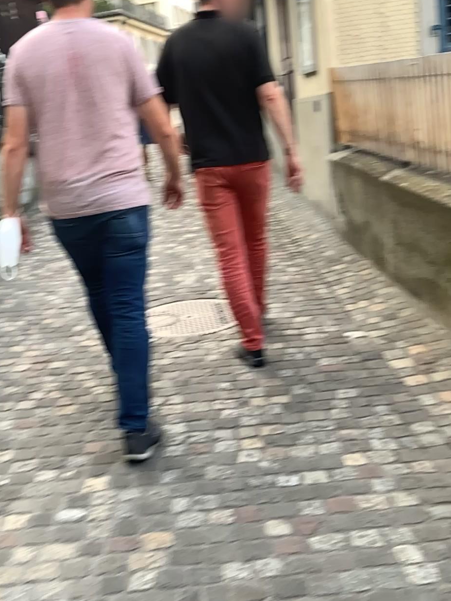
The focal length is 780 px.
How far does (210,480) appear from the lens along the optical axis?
9.06ft

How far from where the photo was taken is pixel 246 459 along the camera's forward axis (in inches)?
114

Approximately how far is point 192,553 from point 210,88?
6.91 feet

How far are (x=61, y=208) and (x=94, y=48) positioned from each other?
58cm

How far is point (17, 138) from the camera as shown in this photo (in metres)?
2.89

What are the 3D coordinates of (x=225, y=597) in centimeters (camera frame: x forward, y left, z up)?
(214, 0, -83)

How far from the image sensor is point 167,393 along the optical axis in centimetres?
353

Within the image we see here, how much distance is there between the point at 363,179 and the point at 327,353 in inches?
62.4

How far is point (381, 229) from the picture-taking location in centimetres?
472

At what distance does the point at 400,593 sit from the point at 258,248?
2.06 metres

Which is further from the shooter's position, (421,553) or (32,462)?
(32,462)

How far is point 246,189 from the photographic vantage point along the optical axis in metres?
3.71

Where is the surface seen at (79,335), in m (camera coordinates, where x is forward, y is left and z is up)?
(4.43, 0.83, -0.20)

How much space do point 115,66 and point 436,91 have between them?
166cm

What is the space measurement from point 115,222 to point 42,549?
46.7 inches

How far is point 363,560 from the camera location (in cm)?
225

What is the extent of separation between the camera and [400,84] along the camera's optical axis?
4218 mm

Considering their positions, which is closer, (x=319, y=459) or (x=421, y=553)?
(x=421, y=553)

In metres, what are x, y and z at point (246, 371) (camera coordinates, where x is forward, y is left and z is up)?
(3.71, -0.10, -0.34)

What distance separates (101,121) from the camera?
9.19 ft

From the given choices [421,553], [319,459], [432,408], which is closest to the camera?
[421,553]

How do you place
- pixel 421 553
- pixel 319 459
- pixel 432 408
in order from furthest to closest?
pixel 432 408 → pixel 319 459 → pixel 421 553
